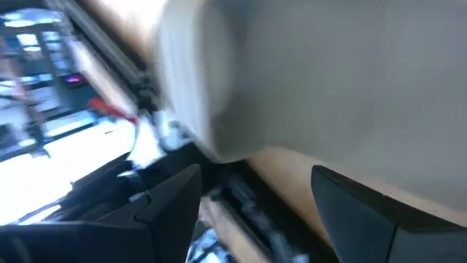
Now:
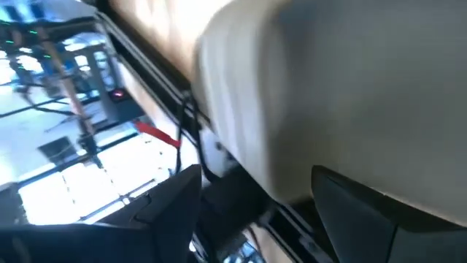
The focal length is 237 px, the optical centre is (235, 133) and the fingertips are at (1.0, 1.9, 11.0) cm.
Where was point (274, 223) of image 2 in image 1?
[225, 193]
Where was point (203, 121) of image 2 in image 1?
[161, 102]
